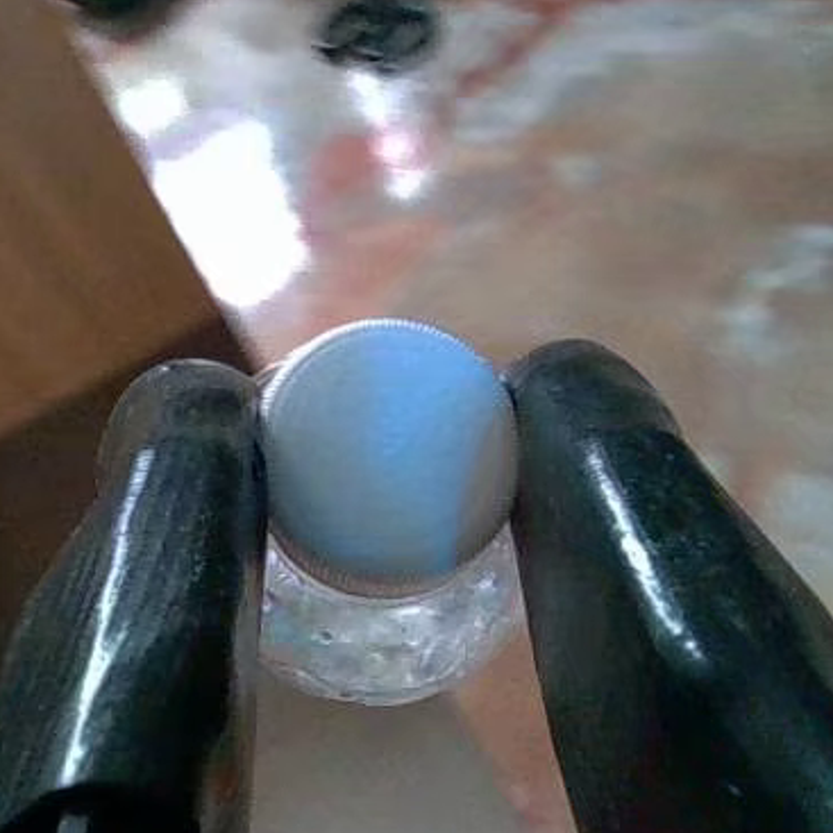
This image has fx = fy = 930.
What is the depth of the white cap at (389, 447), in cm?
9.2
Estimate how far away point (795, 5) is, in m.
0.387
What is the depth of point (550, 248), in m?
0.352
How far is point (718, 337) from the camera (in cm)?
30.5
